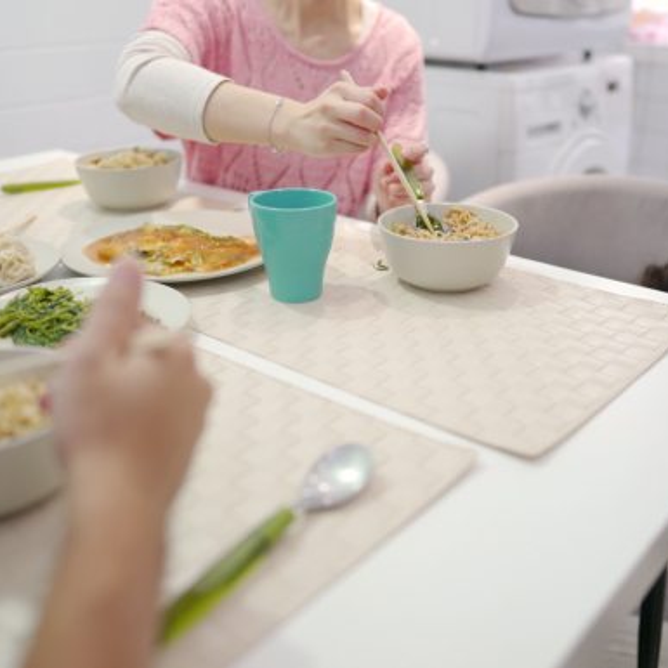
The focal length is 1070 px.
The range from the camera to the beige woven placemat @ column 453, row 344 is 88.0 centimetres.
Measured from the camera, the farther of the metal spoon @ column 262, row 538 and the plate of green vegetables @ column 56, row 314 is the plate of green vegetables.
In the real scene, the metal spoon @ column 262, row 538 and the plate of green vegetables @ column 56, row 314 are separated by 33.1 centimetres, point to point.
